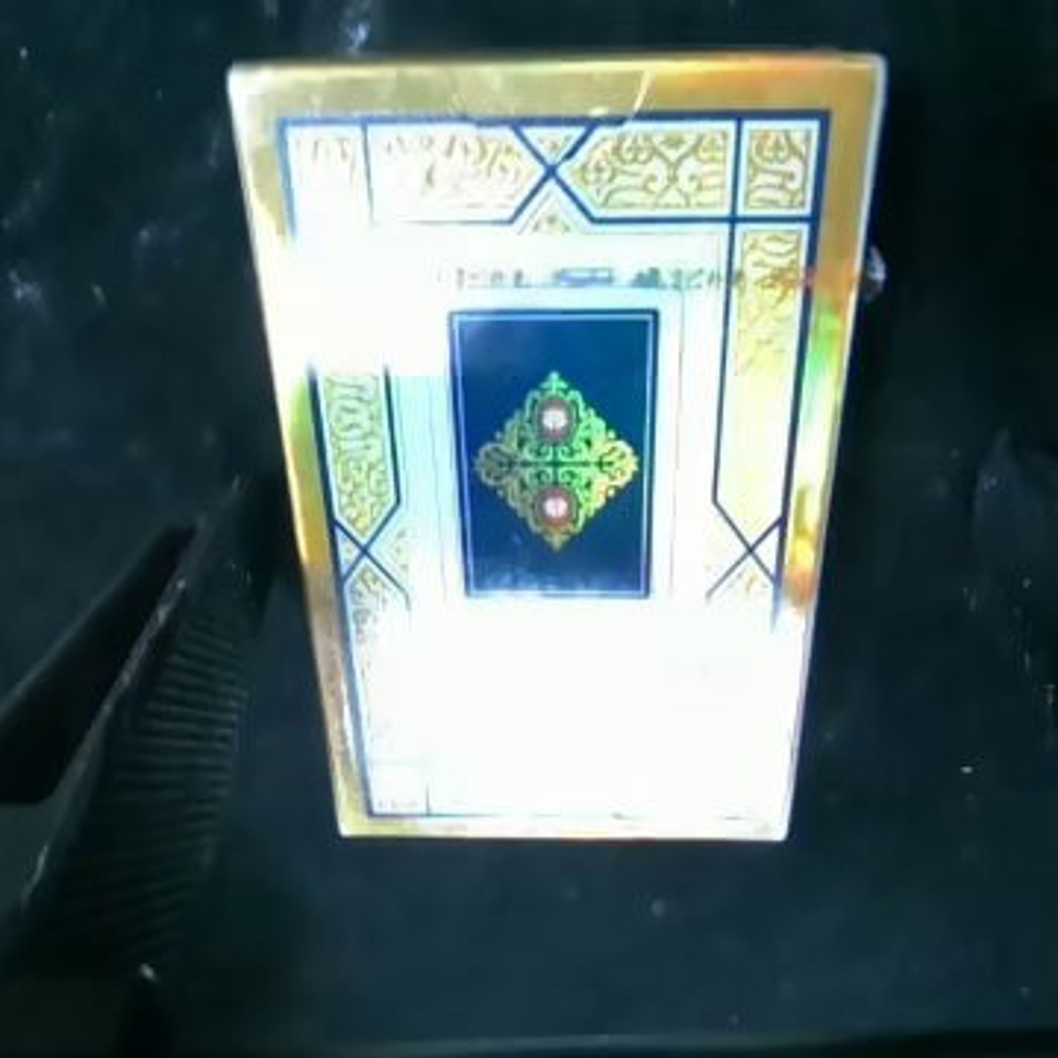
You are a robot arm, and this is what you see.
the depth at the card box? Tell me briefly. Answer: Roughly 10.5 centimetres from the viewpoint.
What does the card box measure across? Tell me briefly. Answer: Something like 5.9 centimetres.
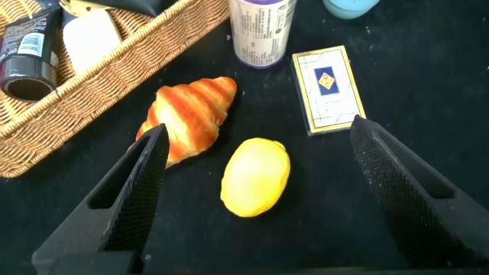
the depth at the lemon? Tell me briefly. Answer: Roughly 21.9 centimetres from the viewpoint.
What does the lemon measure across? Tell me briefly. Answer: Something like 5.7 centimetres.
